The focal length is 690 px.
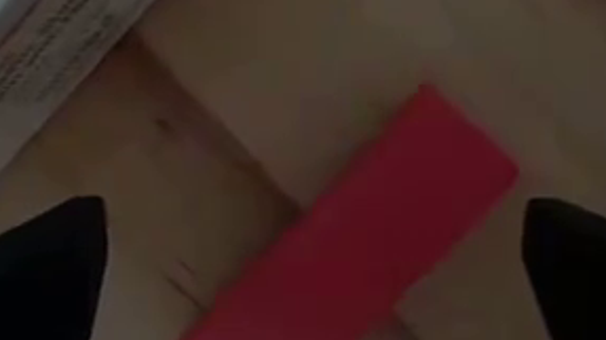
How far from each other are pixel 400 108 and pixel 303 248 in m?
0.04

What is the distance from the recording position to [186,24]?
0.15m

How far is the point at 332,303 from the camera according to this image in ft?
0.46

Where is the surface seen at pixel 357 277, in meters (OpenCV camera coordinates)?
(0.010, 0.021, 0.138)

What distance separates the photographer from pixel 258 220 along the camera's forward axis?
0.491ft

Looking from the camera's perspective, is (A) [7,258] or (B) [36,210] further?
(B) [36,210]

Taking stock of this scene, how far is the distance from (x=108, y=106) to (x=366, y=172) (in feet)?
0.20

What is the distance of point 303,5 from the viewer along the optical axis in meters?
0.14

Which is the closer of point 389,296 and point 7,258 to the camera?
point 7,258

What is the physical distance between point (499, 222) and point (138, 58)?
0.277 ft

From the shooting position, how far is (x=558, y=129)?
0.459ft

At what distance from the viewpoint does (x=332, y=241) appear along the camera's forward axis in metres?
0.14

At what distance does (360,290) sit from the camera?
0.14 metres

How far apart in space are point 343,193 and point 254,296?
0.091ft

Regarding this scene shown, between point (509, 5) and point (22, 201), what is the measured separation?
0.12 meters

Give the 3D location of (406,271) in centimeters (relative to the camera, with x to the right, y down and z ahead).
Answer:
(2.0, 1.9, 13.7)

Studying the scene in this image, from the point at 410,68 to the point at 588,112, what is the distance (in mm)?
36

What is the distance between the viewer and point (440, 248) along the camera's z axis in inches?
5.33

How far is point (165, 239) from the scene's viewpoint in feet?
0.50

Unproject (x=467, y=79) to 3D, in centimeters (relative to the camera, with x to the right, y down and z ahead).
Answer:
(3.3, -1.9, 14.1)

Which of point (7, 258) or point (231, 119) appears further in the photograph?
point (231, 119)
